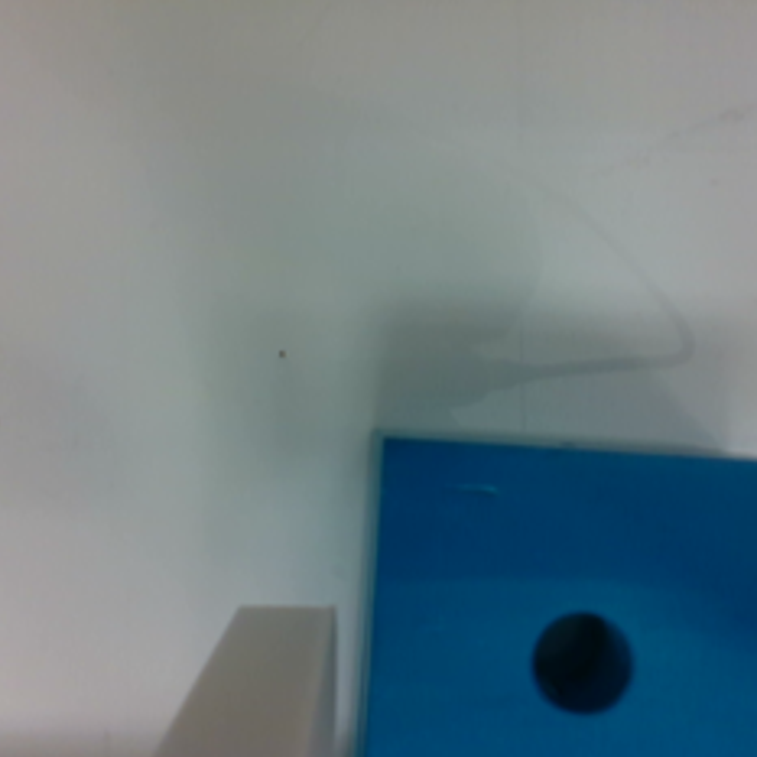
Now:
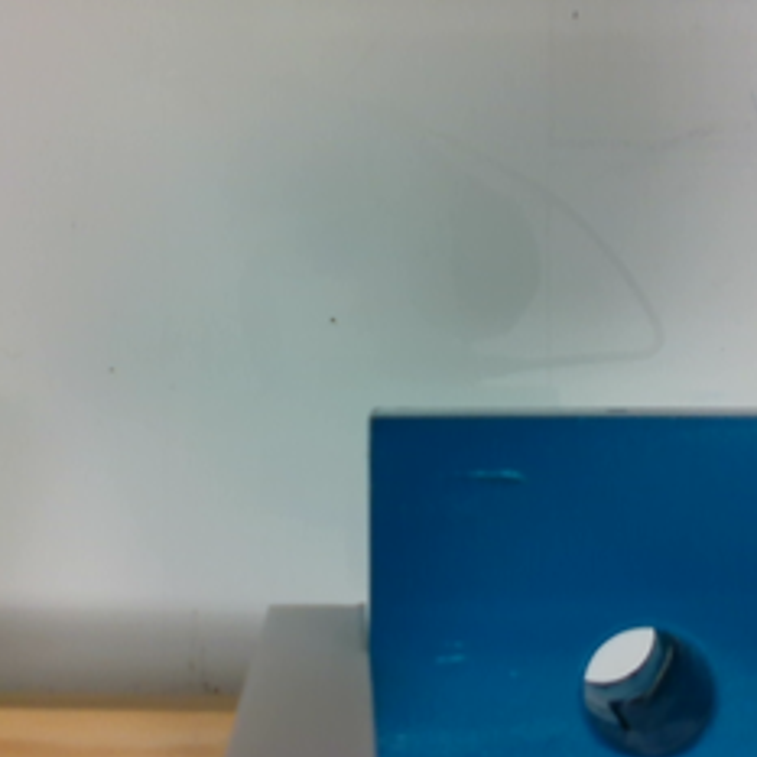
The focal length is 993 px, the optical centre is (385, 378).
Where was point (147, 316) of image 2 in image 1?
[20, 346]
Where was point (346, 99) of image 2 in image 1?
[294, 41]
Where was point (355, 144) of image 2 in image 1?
[309, 104]
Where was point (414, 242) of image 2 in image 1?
[392, 237]
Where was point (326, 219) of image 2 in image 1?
[270, 207]
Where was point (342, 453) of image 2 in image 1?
[298, 529]
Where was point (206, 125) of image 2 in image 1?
[99, 77]
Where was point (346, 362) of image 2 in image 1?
[300, 404]
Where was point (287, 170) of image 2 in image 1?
[215, 140]
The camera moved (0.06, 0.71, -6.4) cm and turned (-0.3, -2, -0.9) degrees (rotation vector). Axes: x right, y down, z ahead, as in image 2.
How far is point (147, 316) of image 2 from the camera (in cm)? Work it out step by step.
Same point in image 1: (20, 346)
Lens distortion: small
Corrected for the turn = (20, 346) rotated by (0.3, 2, 0.9) degrees = (59, 336)
Parallax in x = 59 - 147 = -88 px
Pixels from centre = 59 - 385 = -326 px
Depth = (focal length * move right - pixels from centre * move ahead) / parallax = (993 * 0.06 - (-326) * (-6.4)) / (-88) = (59.58 - 2086.4) / (-88) = -2026.82 / (-88) = 23.0 cm
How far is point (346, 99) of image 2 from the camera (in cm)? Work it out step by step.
Same point in image 1: (294, 41)
Lens distortion: small
Corrected for the turn = (294, 41) rotated by (0.3, 2, 0.9) degrees = (334, 35)
Parallax in y = 35 - 99 = -64 px
Pixels from centre = 35 - 378 = -343 px
Depth = (focal length * move down - pixels from centre * move ahead) / parallax = (993 * 0.71 - (-343) * (-6.4)) / (-64) = (705.03 - 2195.2) / (-64) = -1490.17 / (-64) = 23.3 cm
